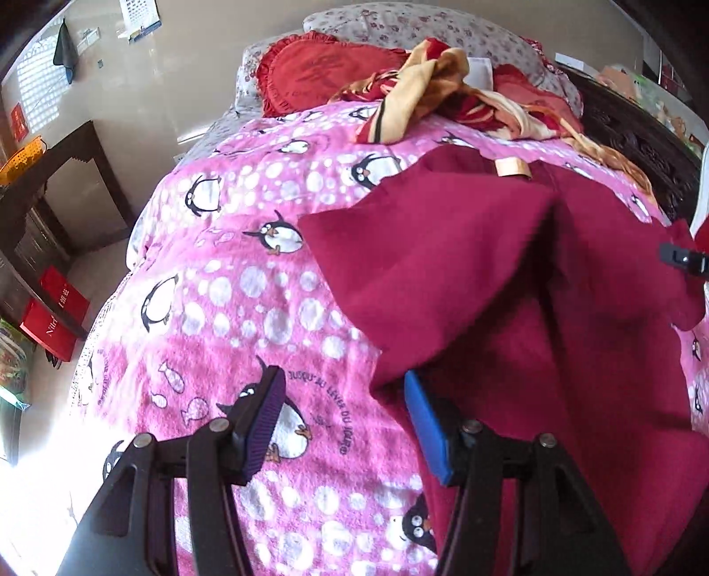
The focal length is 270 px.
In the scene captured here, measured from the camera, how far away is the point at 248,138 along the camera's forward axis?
0.40 meters

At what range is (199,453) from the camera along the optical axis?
0.06m

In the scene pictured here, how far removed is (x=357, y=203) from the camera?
22.0cm

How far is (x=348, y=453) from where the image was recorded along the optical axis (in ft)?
0.43

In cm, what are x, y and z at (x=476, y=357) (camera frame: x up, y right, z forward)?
(-3.0, 7.4, 13.5)

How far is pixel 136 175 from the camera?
106.5 centimetres

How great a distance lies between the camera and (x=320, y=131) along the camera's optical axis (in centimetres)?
28.2

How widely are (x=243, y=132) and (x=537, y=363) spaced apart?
559 mm

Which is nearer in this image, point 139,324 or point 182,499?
point 182,499

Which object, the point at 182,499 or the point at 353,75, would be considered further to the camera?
the point at 353,75

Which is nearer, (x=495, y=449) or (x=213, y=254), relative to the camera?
(x=495, y=449)

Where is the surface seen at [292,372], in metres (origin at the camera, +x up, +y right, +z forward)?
(-0.041, -0.029, 0.155)

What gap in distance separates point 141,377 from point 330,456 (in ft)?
0.44

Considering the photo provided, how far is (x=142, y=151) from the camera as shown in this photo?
3.179ft

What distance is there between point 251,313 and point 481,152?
284 millimetres

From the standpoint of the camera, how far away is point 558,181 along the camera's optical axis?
20.4 cm

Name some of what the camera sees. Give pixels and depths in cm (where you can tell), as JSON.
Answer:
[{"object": "red heart-shaped pillow", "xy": [319, 71], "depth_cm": 50.6}, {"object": "dark red garment", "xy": [509, 288]}, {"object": "dark cabinet", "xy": [70, 150]}, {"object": "pink penguin blanket", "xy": [248, 288], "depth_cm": 17.7}, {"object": "beige label", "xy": [511, 167], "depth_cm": 20.7}]

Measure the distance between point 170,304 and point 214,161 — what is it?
19.4 cm
